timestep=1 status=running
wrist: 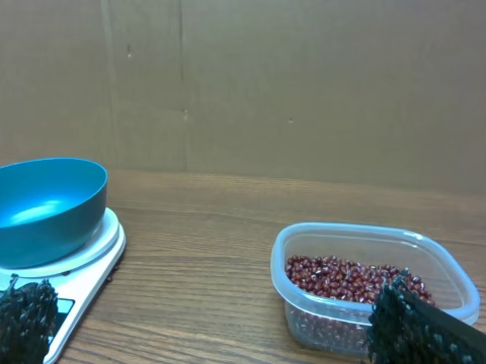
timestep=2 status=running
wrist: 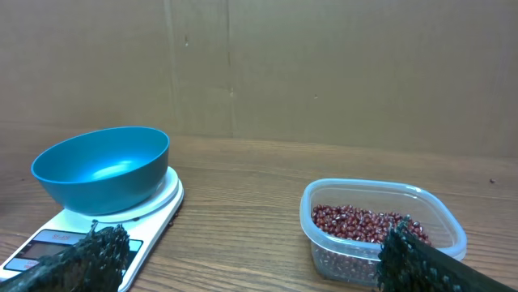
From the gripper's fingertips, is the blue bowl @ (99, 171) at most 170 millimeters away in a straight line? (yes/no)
no
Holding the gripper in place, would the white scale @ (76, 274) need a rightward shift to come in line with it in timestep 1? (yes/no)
yes
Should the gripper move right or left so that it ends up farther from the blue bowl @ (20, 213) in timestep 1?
right
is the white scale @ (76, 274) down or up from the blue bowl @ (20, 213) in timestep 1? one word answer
down
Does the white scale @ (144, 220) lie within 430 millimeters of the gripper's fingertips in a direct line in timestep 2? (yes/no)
yes
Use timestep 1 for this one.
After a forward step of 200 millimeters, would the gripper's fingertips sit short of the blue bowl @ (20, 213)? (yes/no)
yes
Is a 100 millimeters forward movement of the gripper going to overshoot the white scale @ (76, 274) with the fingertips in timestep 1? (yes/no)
no
